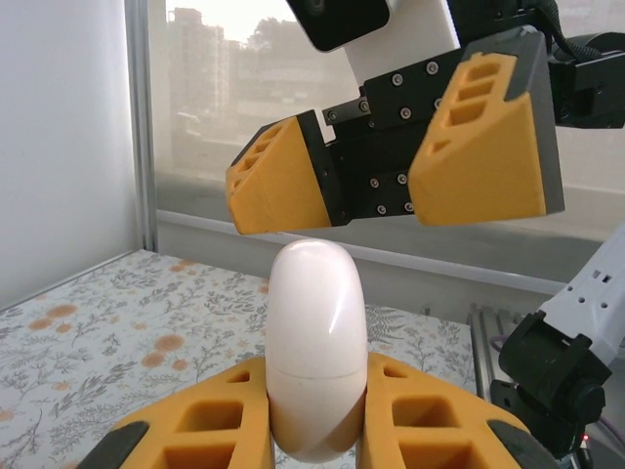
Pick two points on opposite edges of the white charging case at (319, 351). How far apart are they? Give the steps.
Physical size ~ 2.0 cm
Edges: (265, 351), (367, 351)
Size in the image = 367 - 265 = 102 px
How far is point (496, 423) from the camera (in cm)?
6.1
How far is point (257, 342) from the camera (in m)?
0.576
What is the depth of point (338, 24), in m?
0.166
